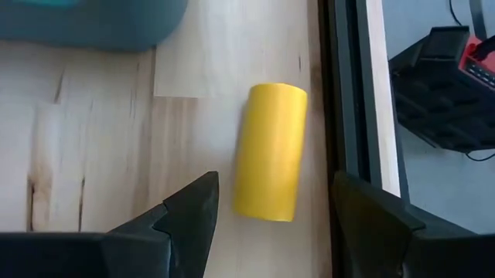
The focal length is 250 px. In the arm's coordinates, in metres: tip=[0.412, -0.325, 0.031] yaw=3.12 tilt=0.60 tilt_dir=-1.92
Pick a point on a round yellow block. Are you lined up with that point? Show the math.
Round yellow block: pixel (272, 132)
Where the gripper would land if it went straight down: (271, 184)
Offset right in the picture: about 0.000 m
Offset up in the picture: about 0.024 m
Picture right, in the arm's axes = (cos(yaw), sin(yaw)) = (cos(3.12), sin(3.12)) = (-1.000, 0.022)
Picture up, in the arm's axes = (-sin(yaw), cos(yaw)) = (-0.022, -1.000)
Move = offset right * picture right + offset up * picture up = 0.000 * (-1.000, 0.022) + 0.024 * (-0.022, -1.000) = (-0.001, -0.024) m
Goal = tip + move = (0.412, -0.325) + (-0.001, -0.024) = (0.411, -0.349) m
Distance to move = sqrt((-0.001)^2 + (-0.024)^2) = 0.024 m
Lined up (within 0.02 m)? 0.024 >= 0.02, so no
